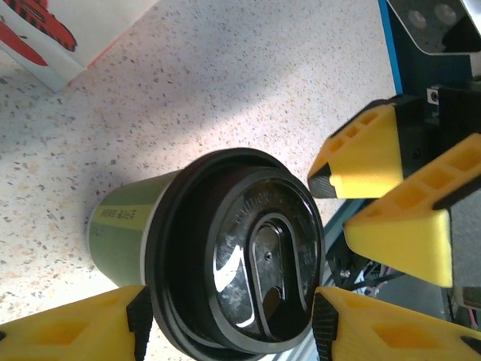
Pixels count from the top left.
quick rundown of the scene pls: A green paper cup with a black plastic lid is tipped toward the camera on a pale speckled surface. Yellow and black gripper parts come in from the bottom corners and the right side. Part of a white item with a red print shows at the top left.
how much do we shift the wrist sideways to center the fingers on the glossy round black lid at (238, 264) right: 0.3 cm
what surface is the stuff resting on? A pale speckled countertop or tabletop
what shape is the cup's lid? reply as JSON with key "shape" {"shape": "round"}
Tell me how far into the scene the glossy round black lid at (238, 264) sits, measured from the camera. 11.0 cm
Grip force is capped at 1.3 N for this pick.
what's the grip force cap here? The grip force cap is 1.3 N.
